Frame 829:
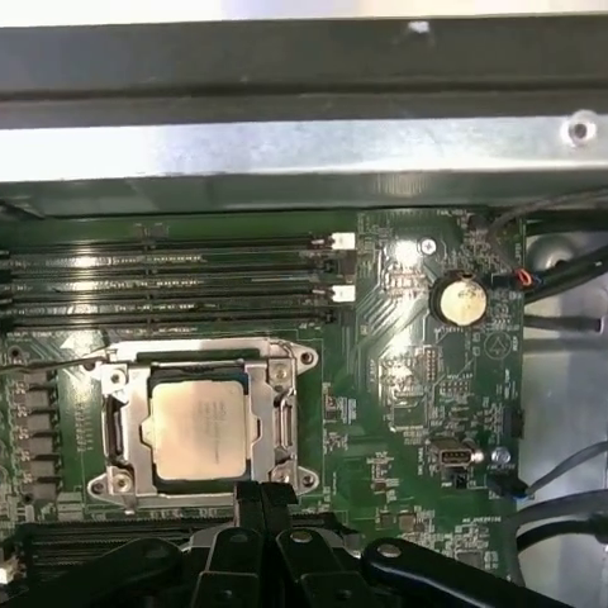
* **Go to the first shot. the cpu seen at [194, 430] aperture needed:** 4.6 cm
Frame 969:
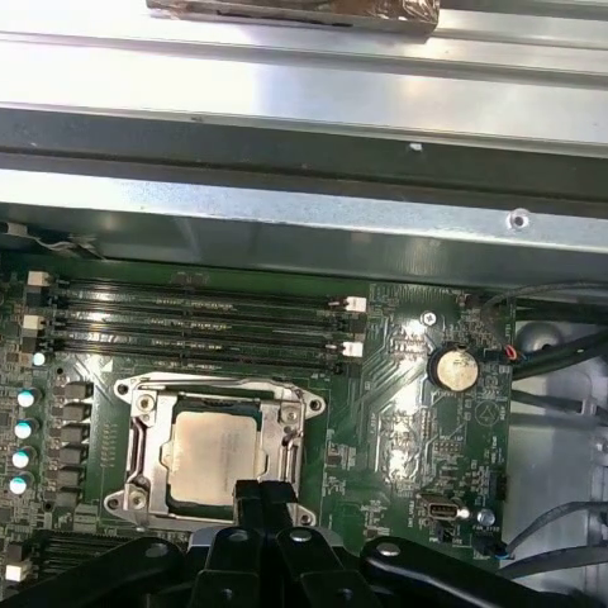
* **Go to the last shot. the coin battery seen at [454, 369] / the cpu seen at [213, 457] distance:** 12.5 cm
